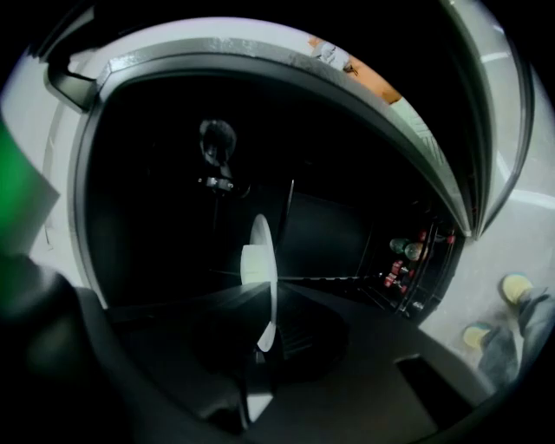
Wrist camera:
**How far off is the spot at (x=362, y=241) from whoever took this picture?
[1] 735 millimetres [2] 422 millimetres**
2

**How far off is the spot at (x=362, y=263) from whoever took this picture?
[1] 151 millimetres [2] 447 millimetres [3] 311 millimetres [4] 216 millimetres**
2

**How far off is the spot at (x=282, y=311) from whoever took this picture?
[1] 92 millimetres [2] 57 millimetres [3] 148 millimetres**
1

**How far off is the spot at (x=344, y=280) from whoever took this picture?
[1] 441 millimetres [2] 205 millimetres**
1

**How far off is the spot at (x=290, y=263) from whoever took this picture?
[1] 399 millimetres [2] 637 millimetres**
1

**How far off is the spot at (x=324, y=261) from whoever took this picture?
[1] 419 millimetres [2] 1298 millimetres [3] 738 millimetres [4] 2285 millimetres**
1

